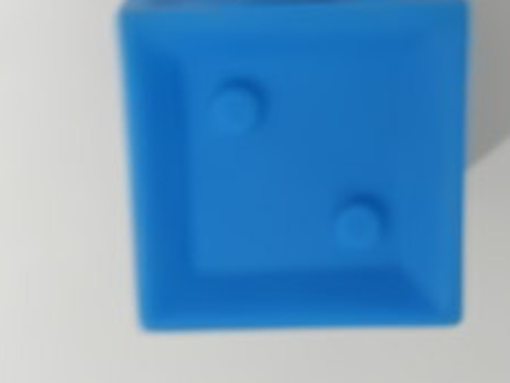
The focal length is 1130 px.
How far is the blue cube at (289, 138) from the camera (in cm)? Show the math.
True size ≈ 5.1 cm
Edge pixels: (130, 141), (464, 135)
Apparent size = sqrt((464 - 130)^2 + (141 - 135)^2) = 334 px
Distance = focal length * true size / apparent size = 1130 * 5.1 / 334 = 17.3 cm
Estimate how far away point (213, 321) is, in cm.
18.0
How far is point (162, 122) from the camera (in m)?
0.172
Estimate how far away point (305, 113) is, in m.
0.172
